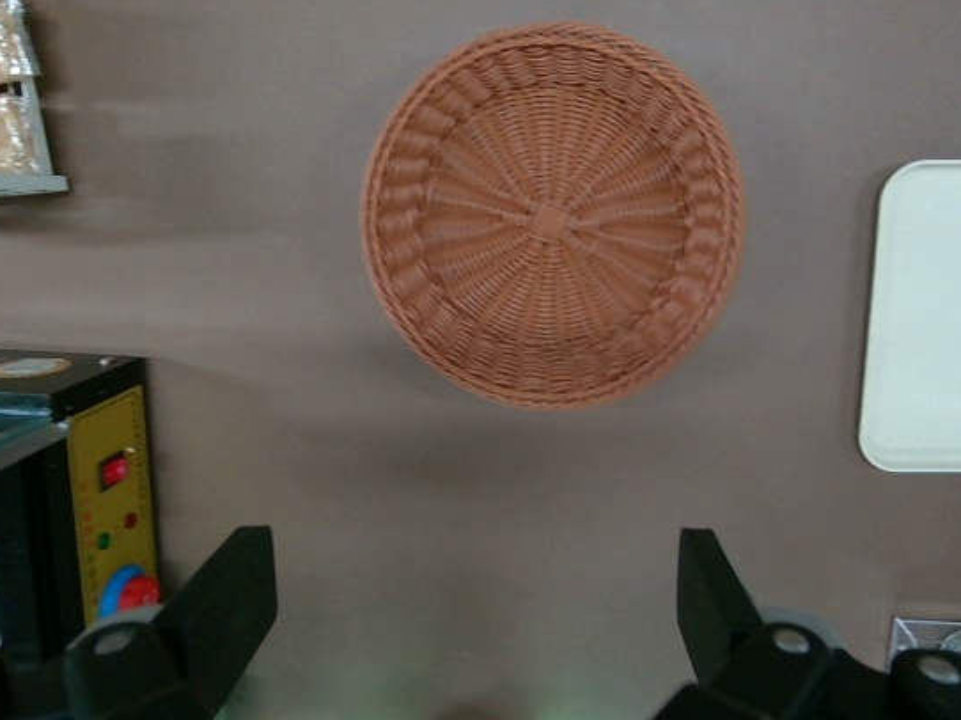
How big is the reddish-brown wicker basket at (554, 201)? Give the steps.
Actual size ~ 29.0 cm
Edge pixels: (553, 23), (553, 406)
Apparent size = 406 - 23 = 383 px
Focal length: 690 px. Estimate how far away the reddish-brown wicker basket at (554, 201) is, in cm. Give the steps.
Depth = focal length * actual size / apparent size = 690 * 29.0 / 383 = 52.2 cm
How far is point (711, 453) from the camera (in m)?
0.613
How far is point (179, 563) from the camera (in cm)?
66.1
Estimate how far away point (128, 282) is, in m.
0.611
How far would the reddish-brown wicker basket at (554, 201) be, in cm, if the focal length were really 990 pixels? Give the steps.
Depth = focal length * actual size / apparent size = 990 * 29.0 / 383 = 75.0 cm
